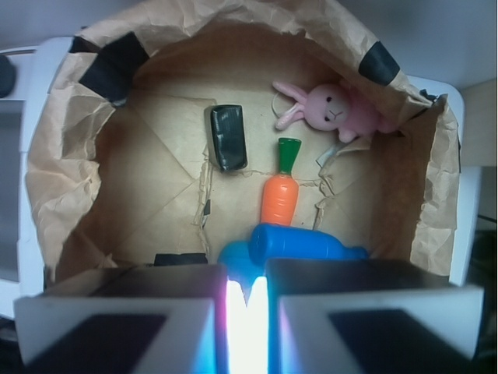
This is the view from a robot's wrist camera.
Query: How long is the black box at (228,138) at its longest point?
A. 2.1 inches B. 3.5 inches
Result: A
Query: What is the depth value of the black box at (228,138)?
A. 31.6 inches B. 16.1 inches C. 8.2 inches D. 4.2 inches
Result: C
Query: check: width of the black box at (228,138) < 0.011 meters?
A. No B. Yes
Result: A
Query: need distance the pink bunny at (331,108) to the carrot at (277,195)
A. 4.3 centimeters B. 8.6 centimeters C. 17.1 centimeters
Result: B
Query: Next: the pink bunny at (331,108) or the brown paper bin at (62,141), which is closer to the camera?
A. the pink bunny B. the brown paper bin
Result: B
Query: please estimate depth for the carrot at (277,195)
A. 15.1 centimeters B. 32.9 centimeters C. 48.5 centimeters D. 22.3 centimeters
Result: D
